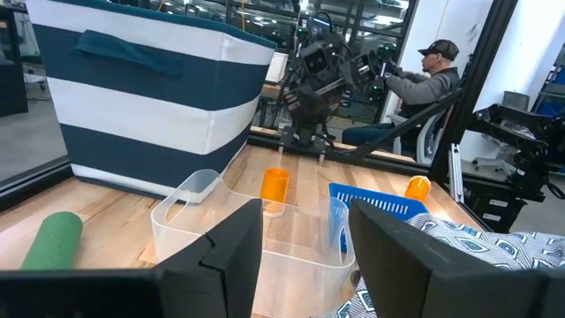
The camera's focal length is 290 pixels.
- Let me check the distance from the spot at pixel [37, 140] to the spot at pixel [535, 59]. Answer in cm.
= 542.3
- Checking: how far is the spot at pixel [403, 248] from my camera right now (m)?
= 0.069
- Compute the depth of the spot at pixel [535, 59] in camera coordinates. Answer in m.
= 3.537
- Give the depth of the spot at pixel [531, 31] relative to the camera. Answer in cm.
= 345.5
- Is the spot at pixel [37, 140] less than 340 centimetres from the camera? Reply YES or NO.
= YES
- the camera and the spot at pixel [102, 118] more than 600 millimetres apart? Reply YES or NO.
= NO
